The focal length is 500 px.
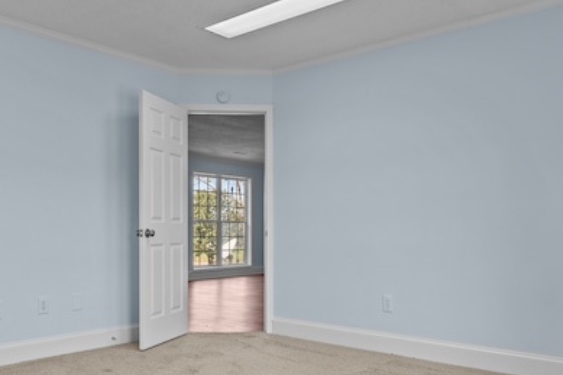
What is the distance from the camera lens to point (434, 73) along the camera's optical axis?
4143 mm

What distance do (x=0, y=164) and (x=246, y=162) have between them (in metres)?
7.96

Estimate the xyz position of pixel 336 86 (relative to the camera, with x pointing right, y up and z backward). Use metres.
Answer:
(0.49, 0.91, -4.69)

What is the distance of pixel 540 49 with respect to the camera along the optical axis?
3.67 meters

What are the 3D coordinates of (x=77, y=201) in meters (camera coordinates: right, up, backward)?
(-1.72, -0.12, -4.13)

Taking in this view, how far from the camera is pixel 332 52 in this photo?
182 inches

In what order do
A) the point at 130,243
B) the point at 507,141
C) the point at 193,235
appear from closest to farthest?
the point at 507,141 < the point at 130,243 < the point at 193,235

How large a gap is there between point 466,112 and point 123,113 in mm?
2903

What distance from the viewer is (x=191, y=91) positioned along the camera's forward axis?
199 inches

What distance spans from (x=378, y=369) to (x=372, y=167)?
1.70m

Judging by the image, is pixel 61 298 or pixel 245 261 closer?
pixel 61 298

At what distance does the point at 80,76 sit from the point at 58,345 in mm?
2247

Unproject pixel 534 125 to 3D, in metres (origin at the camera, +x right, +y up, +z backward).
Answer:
(1.75, 0.42, -3.65)

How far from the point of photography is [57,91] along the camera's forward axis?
4.05m

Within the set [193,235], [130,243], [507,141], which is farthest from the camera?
[193,235]

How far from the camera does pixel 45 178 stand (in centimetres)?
392

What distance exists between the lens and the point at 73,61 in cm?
419

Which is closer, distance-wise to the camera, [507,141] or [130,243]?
[507,141]

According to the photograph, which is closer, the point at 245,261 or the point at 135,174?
the point at 135,174

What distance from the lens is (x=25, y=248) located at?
12.3 ft

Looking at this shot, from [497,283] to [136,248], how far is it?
3036 millimetres

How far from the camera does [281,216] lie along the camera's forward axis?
496 cm

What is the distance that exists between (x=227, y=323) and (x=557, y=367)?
3.10m
